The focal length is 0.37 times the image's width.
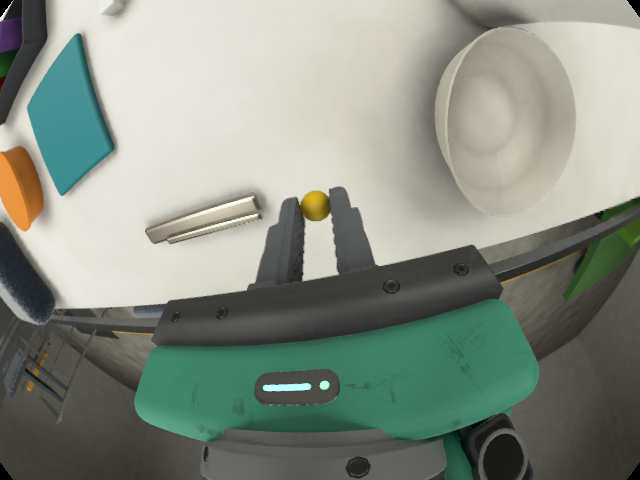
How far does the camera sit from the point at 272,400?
0.041 metres

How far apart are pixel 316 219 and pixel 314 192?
0.055 feet

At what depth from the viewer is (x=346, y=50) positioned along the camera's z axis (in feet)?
0.525

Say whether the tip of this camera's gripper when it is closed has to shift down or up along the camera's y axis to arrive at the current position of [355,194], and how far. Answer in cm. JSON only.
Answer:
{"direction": "up", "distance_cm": 2.7}

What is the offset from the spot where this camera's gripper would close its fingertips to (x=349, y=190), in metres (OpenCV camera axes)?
(0.034, -0.030, 0.095)

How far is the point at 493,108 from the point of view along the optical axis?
0.175m

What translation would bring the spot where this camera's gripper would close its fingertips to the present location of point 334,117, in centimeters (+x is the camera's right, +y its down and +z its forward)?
(1.6, -9.2, 4.8)

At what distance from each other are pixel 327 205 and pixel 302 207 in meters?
0.015

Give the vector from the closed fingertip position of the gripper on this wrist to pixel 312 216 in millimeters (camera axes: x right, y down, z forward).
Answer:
(-2, 8, -9)

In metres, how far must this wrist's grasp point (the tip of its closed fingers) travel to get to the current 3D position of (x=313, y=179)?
0.096

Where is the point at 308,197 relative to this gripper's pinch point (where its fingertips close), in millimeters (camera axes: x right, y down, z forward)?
(-5, -3, -10)

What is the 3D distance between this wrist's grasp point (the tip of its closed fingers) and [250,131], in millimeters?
119

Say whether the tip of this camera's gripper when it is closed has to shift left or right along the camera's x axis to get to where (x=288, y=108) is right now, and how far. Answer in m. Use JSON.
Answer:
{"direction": "left", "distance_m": 0.027}

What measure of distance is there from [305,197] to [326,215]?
17mm

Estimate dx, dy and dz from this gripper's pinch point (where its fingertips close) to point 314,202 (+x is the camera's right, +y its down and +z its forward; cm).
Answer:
(-0.1, 0.0, -1.3)

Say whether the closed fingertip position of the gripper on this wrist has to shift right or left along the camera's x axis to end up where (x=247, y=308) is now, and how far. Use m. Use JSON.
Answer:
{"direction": "left", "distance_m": 0.019}

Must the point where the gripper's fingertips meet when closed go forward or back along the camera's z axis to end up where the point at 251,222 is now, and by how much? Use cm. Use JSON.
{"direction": "forward", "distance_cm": 9.4}

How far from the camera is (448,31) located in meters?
0.137

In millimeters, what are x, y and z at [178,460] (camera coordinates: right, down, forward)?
(-4190, 6529, 3798)

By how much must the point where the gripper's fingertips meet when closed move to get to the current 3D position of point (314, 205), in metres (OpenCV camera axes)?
(-0.001, 0.002, -0.013)
